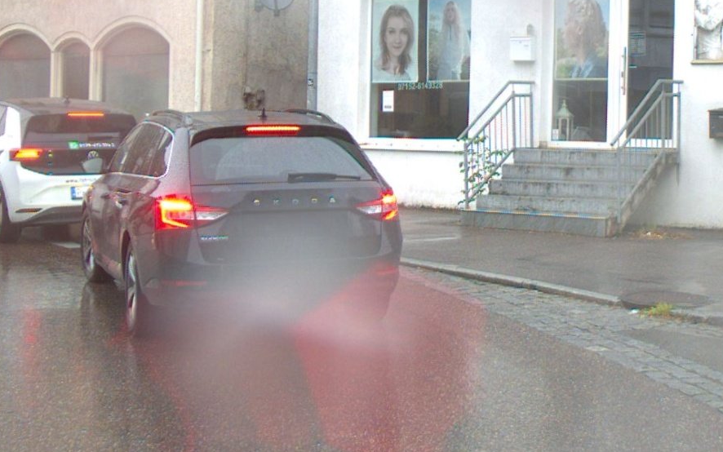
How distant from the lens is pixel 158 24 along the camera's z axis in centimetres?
2344

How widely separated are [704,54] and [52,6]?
14030 mm

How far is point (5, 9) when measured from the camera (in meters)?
26.9

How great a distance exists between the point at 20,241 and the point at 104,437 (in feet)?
24.3

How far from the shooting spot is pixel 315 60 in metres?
20.2

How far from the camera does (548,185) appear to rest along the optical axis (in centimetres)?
1645

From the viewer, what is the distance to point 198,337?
8.53 metres

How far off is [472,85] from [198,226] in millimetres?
10605

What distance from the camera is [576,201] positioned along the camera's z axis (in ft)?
52.1

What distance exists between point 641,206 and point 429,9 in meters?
4.59

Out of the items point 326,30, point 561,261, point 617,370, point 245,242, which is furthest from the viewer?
point 326,30

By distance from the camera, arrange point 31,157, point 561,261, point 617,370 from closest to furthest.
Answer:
point 617,370 → point 561,261 → point 31,157

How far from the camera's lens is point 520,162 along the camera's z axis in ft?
56.8

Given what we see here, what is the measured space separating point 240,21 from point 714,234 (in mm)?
10055

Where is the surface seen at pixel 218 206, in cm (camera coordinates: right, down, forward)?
(-88, -12, 842)

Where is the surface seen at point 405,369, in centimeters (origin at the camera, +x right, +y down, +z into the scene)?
(29, 88, 868)

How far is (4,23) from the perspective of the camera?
26.9 metres

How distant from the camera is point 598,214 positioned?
15582mm

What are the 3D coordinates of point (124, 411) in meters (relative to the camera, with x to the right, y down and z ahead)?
(-1.21, 0.91, 7.12)

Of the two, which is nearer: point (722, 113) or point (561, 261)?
point (561, 261)

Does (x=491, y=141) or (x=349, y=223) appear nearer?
(x=349, y=223)

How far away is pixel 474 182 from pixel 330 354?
33.9ft

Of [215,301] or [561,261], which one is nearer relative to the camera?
[215,301]
